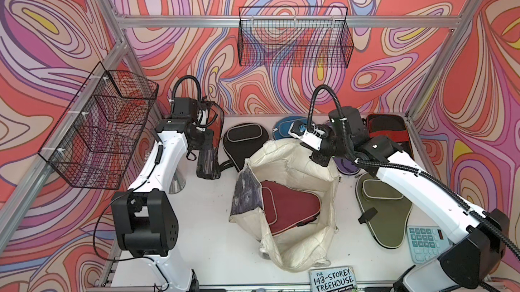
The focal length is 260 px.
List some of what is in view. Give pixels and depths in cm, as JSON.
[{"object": "green paddle case", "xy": [383, 208], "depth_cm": 91.9}]
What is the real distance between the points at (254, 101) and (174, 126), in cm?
62.2
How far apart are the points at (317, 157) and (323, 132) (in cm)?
6.6
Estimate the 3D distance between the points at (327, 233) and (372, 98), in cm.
75.3
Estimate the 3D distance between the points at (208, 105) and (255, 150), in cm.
29.4
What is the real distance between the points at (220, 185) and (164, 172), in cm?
47.5
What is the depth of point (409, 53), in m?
1.025
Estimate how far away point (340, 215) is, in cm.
91.1
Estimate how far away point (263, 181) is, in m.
0.947
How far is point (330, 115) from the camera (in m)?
0.598
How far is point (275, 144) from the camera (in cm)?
74.6
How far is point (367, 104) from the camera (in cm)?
122.8
